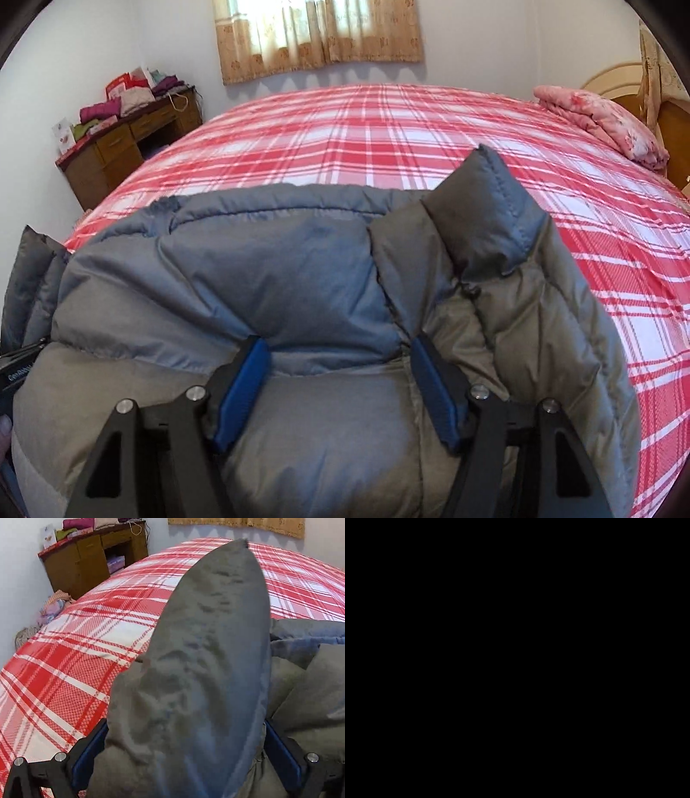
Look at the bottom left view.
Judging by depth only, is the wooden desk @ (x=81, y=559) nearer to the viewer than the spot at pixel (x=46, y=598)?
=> yep
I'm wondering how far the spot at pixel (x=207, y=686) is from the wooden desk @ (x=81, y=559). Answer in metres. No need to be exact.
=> about 1.51m
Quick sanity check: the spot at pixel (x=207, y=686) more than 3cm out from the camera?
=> yep
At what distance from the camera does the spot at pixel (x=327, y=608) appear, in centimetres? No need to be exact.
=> about 23cm
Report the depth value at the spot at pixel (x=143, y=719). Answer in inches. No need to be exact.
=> about 3in
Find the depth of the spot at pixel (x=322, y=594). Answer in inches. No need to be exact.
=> about 11in
